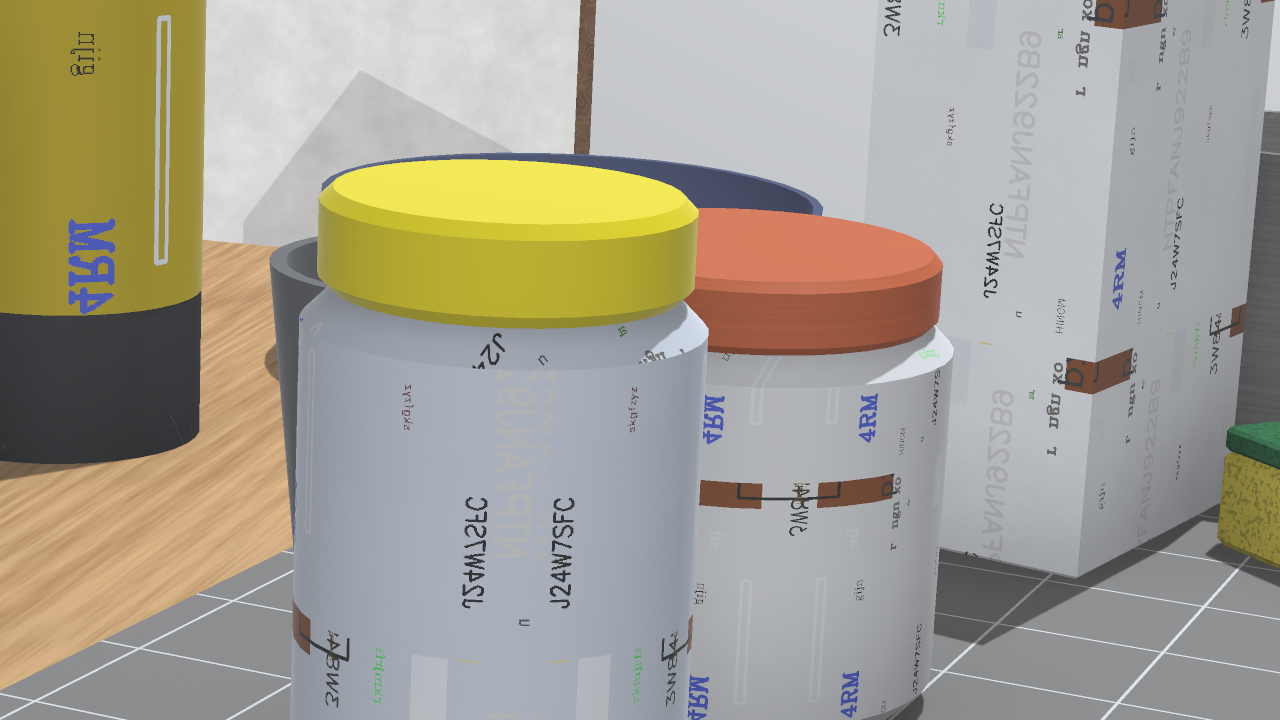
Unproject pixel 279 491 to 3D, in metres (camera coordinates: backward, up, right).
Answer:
(-0.799, -0.034, -0.093)

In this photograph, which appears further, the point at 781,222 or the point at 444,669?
the point at 781,222

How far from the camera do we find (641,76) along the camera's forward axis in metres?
2.598

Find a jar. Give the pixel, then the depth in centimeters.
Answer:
(498, 447), 43.6 centimeters

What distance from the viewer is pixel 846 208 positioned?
258.1 cm

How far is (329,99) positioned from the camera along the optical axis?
401.3cm

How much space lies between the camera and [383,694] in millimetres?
448

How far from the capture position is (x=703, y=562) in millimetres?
613

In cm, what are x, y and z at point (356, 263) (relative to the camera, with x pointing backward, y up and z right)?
(-44.2, 1.4, -4.0)

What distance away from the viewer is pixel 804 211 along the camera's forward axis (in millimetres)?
957

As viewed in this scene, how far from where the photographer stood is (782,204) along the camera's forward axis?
0.975m

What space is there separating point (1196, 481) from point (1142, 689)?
0.142 meters

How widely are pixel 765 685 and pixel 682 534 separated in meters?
0.167

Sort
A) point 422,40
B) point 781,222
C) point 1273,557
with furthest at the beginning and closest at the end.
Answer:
point 422,40, point 1273,557, point 781,222

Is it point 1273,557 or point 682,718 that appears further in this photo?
point 1273,557

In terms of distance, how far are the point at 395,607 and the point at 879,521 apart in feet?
0.641

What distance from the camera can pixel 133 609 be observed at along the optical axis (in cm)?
70.0

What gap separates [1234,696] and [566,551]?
27.5 cm
